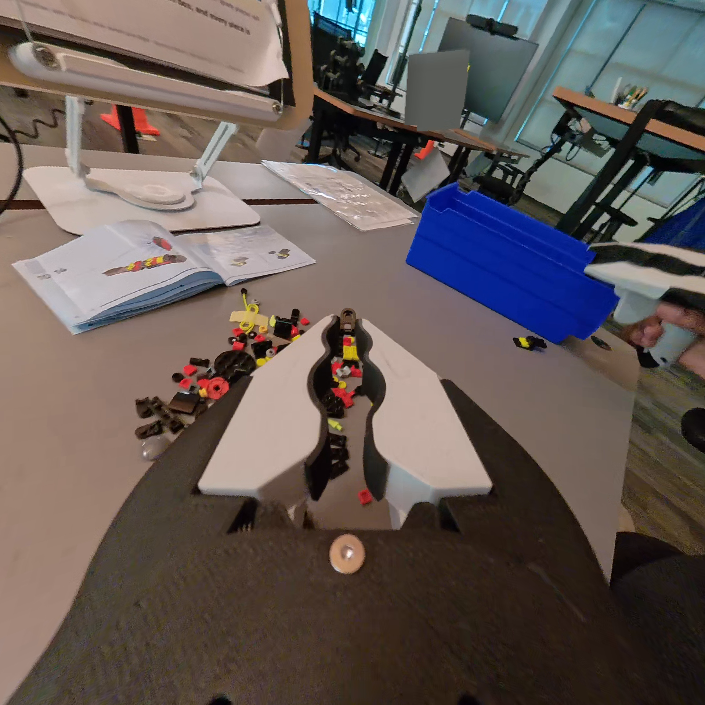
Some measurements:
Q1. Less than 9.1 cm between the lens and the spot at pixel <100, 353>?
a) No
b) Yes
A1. a

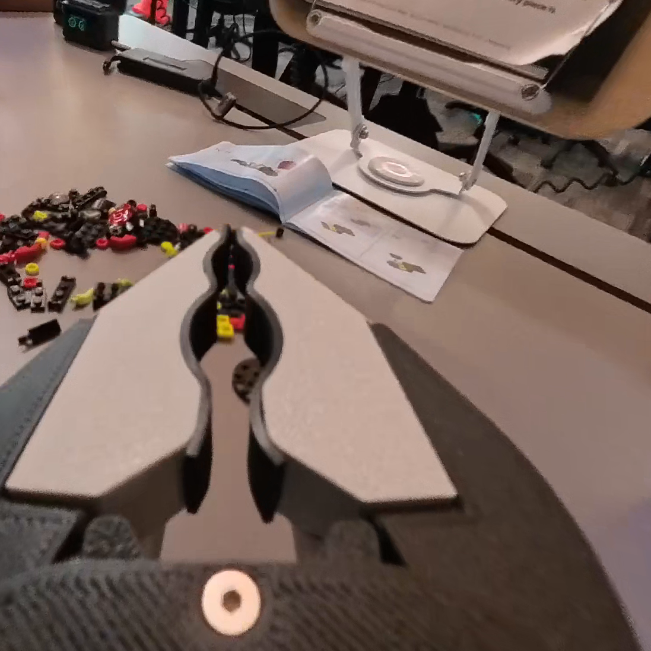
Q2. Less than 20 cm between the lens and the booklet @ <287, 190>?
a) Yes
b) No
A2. b

